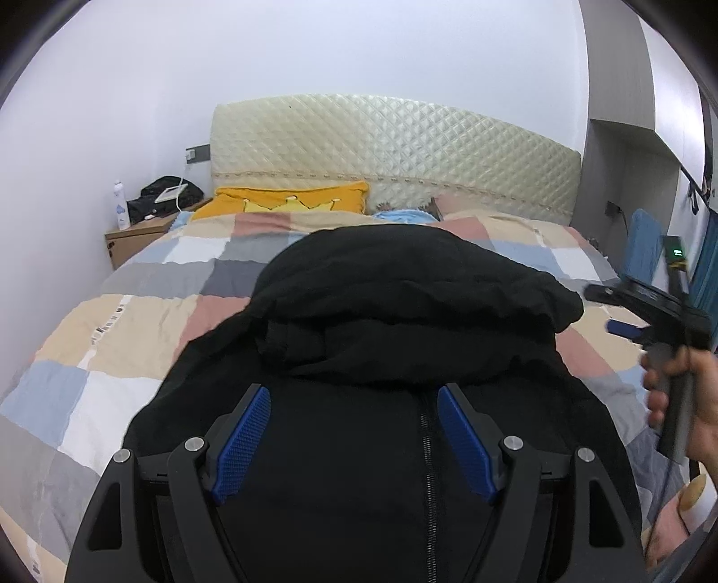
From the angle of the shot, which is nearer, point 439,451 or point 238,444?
point 238,444

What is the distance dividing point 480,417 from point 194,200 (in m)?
1.391

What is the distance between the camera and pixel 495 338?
0.933 ft

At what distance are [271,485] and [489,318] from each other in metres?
0.268

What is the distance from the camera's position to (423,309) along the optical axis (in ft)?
0.888

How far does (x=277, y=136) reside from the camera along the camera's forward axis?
36.20 inches

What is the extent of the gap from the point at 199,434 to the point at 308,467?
11.1 cm

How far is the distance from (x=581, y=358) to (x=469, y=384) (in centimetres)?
32.6

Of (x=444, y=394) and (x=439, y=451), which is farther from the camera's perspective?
(x=439, y=451)

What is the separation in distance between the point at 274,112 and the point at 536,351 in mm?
1173

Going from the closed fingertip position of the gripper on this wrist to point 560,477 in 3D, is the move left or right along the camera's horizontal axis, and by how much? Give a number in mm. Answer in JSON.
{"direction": "right", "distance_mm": 62}

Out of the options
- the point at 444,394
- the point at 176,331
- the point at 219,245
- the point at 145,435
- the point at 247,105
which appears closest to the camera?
the point at 444,394

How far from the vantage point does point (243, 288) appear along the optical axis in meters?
0.523

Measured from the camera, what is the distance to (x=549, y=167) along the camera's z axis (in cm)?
90.1

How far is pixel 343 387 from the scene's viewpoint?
11.29 inches

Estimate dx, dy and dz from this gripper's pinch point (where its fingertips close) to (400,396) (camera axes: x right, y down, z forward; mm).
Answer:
(48, 53, 150)

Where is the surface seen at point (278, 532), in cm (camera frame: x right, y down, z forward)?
(-5.5, 15.8, 14.7)

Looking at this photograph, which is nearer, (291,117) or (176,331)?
(176,331)

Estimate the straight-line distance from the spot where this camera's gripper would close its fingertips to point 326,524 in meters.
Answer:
0.125

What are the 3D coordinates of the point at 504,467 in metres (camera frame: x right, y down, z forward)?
(0.044, 0.045, 0.063)

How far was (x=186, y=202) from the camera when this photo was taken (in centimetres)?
101.4

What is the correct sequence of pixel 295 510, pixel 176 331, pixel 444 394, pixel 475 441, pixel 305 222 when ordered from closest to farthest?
pixel 475 441, pixel 444 394, pixel 295 510, pixel 176 331, pixel 305 222

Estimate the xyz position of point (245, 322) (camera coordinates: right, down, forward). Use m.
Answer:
(-0.125, 0.011, 0.296)

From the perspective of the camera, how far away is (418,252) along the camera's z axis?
0.303m

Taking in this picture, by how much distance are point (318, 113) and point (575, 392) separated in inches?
46.05

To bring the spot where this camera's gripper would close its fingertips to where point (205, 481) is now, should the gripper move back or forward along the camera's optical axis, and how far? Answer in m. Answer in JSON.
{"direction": "back", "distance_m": 0.072}

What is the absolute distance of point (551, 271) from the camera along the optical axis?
0.718m
